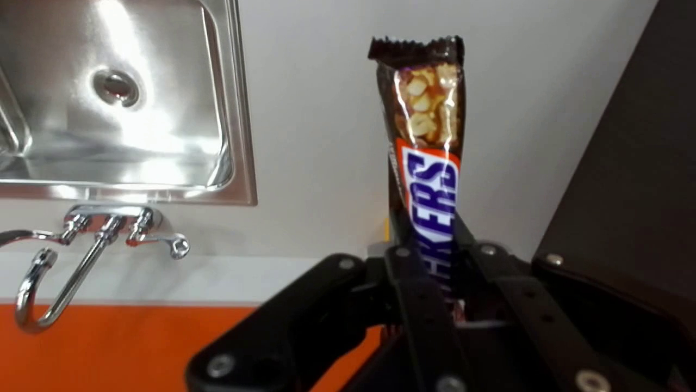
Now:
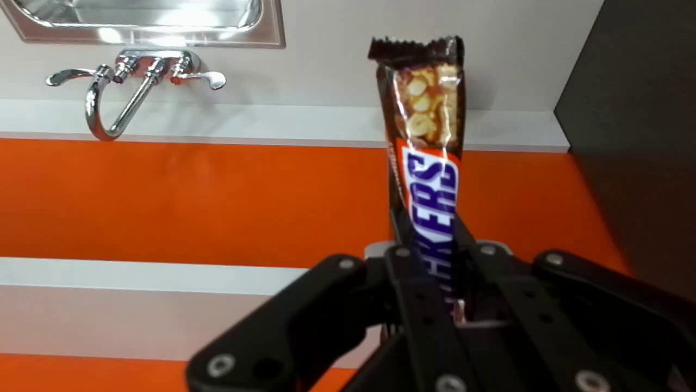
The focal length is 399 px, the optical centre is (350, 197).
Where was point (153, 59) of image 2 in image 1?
[108, 216]
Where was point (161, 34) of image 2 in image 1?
[120, 191]
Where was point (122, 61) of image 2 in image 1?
[71, 219]
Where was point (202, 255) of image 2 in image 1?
out of view
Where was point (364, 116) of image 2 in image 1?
hidden
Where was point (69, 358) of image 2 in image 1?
out of view
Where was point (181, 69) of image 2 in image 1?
[140, 229]
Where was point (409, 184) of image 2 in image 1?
moved
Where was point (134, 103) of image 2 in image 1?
[79, 272]
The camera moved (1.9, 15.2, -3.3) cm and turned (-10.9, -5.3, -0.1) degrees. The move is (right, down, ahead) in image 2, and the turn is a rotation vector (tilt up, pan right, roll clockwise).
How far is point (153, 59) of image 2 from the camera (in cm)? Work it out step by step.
Same point in image 1: (108, 216)
Lens distortion: small
Corrected for the turn = (108, 216) rotated by (10.9, 5.3, 0.1) degrees = (154, 140)
Disparity in y = 140 - 59 = 81 px
Pixels from centre = 140 - 197 = -57 px
Depth = (focal length * move down - pixels from centre * move ahead) / disparity = (399 * 15.2 - (-57) * (-3.3)) / 81 = (6064.8 - 188.1) / 81 = 5876.7 / 81 = 72.6 cm
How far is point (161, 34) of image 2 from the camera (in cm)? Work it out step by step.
Same point in image 1: (120, 191)
Lens distortion: small
Corrected for the turn = (120, 191) rotated by (10.9, 5.3, 0.1) degrees = (163, 116)
Disparity in y = 116 - 34 = 82 px
Pixels from centre = 116 - 197 = -81 px
Depth = (focal length * move down - pixels from centre * move ahead) / disparity = (399 * 15.2 - (-81) * (-3.3)) / 82 = (6064.8 - 267.3) / 82 = 5797.5 / 82 = 70.7 cm
